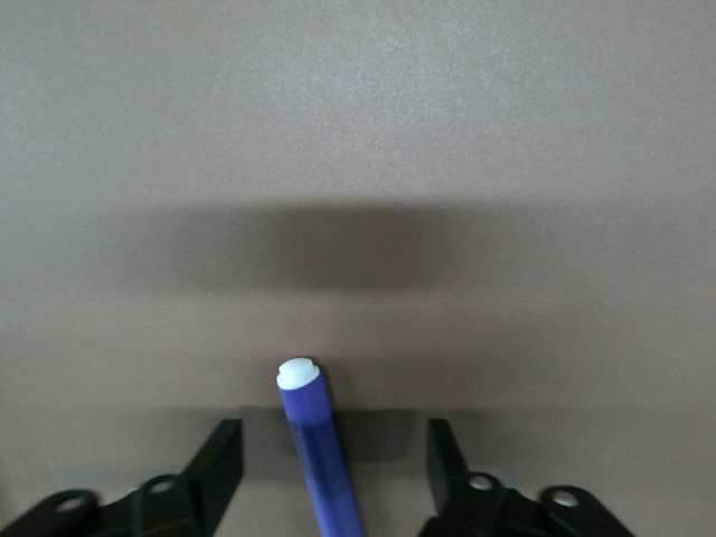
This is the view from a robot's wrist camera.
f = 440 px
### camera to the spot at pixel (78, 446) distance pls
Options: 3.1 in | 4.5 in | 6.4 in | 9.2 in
6.4 in

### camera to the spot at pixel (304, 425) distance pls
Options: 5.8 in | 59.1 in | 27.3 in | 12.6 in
5.8 in

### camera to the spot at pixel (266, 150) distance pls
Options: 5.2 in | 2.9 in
5.2 in

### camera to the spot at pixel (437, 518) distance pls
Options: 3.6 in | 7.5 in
3.6 in

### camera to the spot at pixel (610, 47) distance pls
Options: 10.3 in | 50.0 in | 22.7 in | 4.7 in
4.7 in

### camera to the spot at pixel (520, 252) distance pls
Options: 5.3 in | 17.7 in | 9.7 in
5.3 in

